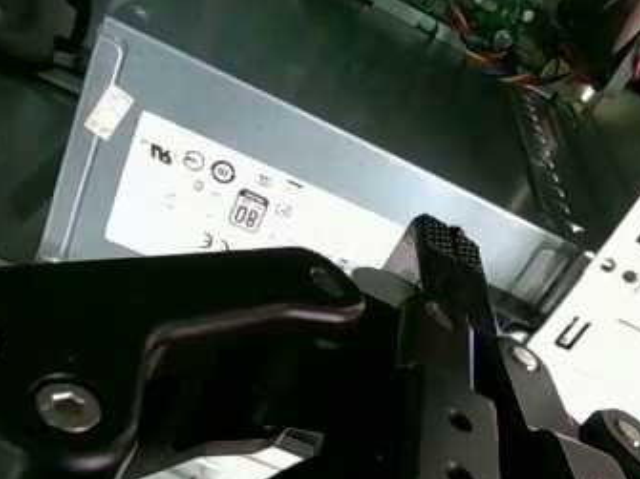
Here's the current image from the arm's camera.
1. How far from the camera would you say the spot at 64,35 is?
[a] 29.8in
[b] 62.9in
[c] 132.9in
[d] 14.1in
[d] 14.1in
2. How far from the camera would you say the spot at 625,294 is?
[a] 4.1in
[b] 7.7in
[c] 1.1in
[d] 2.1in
[b] 7.7in
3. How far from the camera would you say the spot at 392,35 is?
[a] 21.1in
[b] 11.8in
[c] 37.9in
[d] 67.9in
[b] 11.8in
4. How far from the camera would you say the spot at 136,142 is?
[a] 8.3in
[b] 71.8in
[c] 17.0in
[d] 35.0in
[a] 8.3in
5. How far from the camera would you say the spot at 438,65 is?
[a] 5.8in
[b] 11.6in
[b] 11.6in
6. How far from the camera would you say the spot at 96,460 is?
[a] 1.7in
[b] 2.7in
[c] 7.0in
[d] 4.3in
[b] 2.7in
